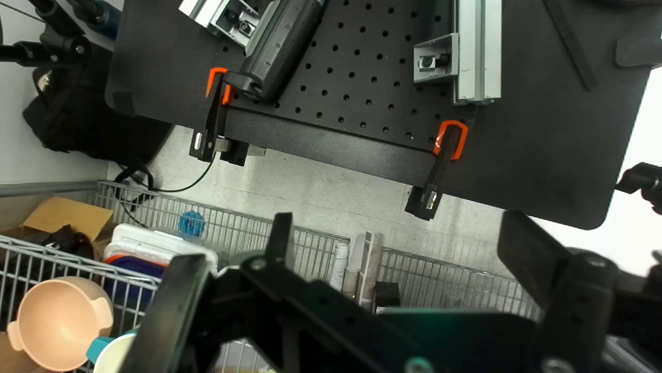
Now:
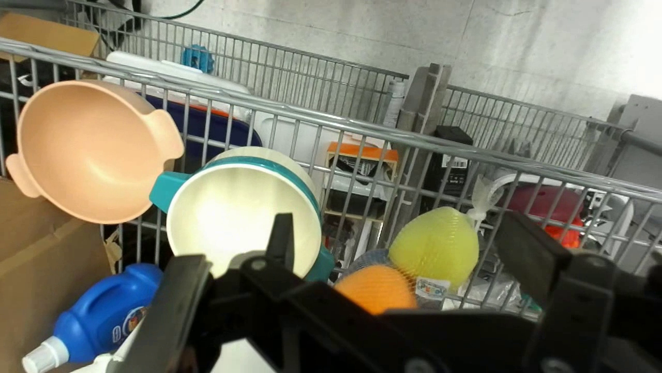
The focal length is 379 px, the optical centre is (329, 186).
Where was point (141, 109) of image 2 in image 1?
[92, 296]
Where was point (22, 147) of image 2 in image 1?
[19, 318]
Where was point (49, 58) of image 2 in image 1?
[52, 259]
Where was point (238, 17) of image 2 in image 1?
[226, 191]
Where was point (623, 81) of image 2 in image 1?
hidden
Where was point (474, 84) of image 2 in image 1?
[416, 244]
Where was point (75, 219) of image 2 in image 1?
[41, 367]
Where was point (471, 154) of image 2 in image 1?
hidden
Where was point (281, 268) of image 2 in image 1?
on the gripper
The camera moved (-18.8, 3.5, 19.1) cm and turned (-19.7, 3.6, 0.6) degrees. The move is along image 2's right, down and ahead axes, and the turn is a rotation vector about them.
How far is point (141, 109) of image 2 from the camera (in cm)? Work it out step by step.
In image 1: (92, 296)
Lens distortion: small
Without the rotation = (92, 296) rotated by (19.7, -3.6, -0.6) degrees = (68, 167)
Parallax in x = 68 − 141 = -73 px
Pixels from centre = 68 − 329 = -261 px
Depth = (focal length × move right − pixels from centre × move ahead) ÷ parallax = (379 × (-18.8) − (-261) × 19.1) ÷ (-73) = (-7125.2 − (-4985.1)) ÷ (-73) = -2140.1 ÷ (-73) = 29.3 cm
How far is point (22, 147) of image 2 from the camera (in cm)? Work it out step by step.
In image 1: (19, 318)
Lens distortion: small
Without the rotation = (19, 318) rotated by (19.7, -3.6, -0.6) degrees = (-2, 189)
Parallax in y = 189 − 147 = 42 px
Pixels from centre = 189 − 186 = 3 px
Depth = (focal length × move down − pixels from centre × move ahead) ÷ parallax = (379 × 3.5 − 3 × 19.1) ÷ 42 = (1326.5 − 57.3) ÷ 42 = 1269.2 ÷ 42 = 30.2 cm
